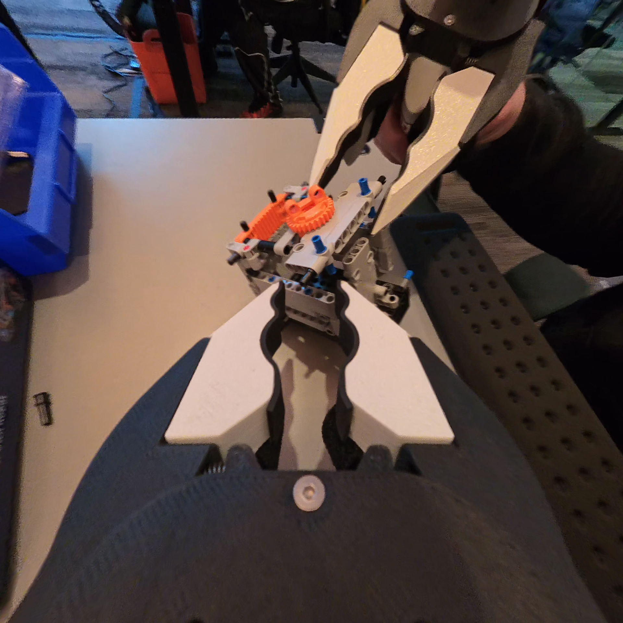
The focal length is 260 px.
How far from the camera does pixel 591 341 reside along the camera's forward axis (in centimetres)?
27.3

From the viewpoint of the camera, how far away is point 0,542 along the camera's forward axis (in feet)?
0.50

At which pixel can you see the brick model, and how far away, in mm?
[305,249], 139 mm

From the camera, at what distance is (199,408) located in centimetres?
6.9

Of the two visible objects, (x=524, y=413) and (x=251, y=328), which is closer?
(x=251, y=328)

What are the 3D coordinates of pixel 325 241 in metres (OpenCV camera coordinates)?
(0.007, -0.037, 0.137)

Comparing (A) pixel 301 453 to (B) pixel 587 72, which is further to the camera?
(B) pixel 587 72

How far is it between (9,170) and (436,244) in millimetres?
474

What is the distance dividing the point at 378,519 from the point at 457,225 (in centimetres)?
34.8

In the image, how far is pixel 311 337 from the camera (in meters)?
0.25

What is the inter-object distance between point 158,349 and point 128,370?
27mm

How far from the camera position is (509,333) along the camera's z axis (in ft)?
0.83

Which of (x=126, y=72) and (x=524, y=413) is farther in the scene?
(x=126, y=72)

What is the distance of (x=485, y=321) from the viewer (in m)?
0.26

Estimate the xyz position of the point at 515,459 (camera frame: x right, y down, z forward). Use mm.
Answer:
(45, 33, 58)

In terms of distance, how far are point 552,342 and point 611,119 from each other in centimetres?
292.8

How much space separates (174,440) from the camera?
2.45 inches

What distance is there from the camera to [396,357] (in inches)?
3.34

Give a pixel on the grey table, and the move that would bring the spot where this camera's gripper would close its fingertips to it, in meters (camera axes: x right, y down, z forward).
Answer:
(152,209), offset (-0.177, -0.098, 0.139)
